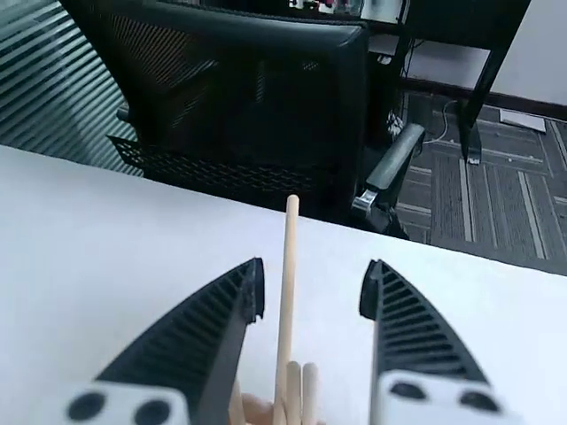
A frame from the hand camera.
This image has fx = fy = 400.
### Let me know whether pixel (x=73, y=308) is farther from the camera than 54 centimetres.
No.

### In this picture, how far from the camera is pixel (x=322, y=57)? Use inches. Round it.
About 16 inches from the camera.

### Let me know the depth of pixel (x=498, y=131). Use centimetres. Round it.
About 176 centimetres.

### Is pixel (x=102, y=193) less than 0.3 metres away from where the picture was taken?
No.

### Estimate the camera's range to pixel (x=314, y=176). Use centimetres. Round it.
Approximately 60 centimetres.

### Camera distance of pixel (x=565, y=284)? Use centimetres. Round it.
Somewhere near 40 centimetres.

